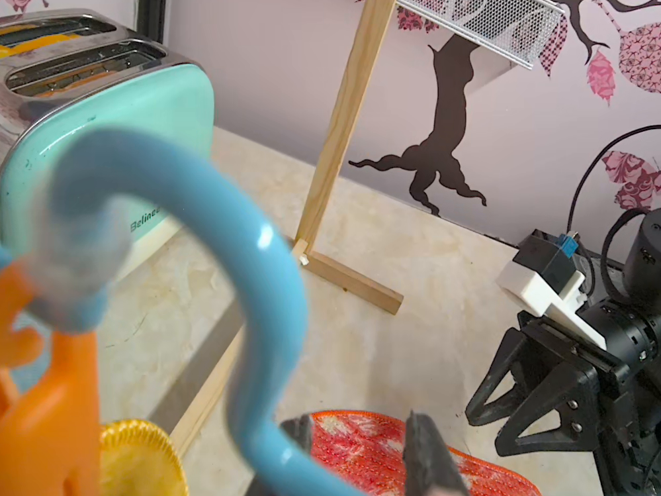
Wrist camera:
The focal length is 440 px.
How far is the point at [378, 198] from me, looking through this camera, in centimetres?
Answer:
74 centimetres
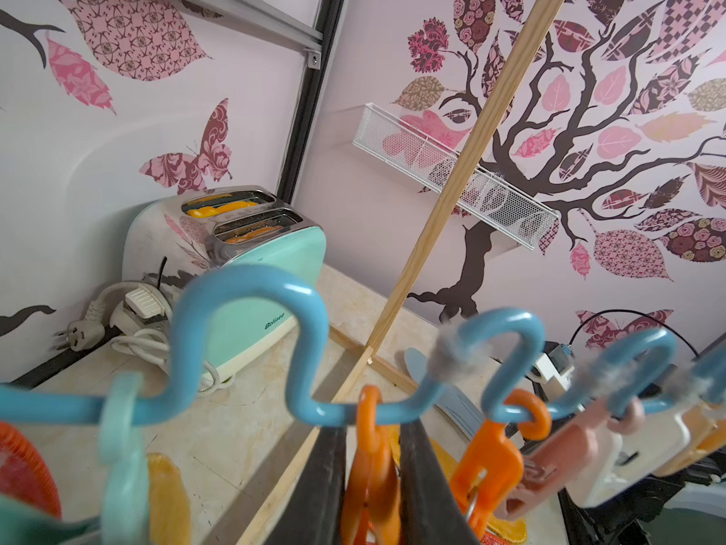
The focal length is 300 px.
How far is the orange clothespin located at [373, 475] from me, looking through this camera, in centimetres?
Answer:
8 centimetres
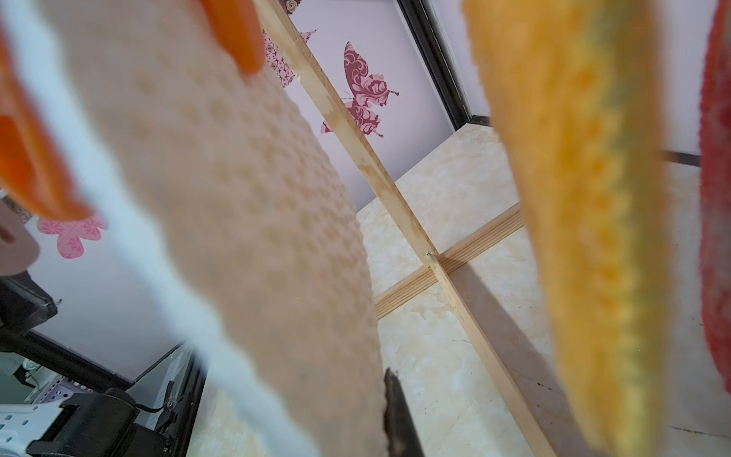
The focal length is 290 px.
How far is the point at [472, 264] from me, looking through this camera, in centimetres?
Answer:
36 centimetres
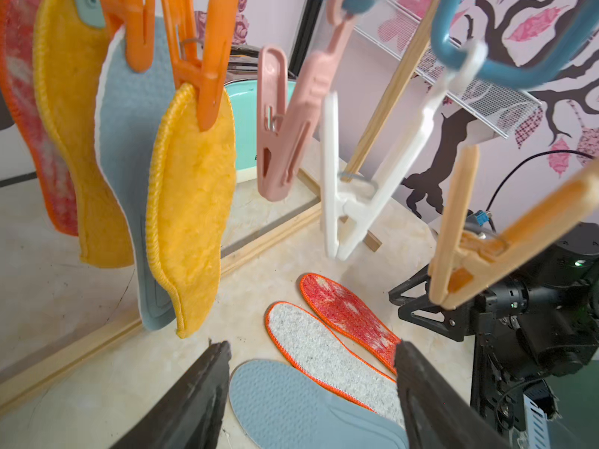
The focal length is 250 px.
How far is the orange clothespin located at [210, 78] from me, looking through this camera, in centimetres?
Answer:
12 centimetres
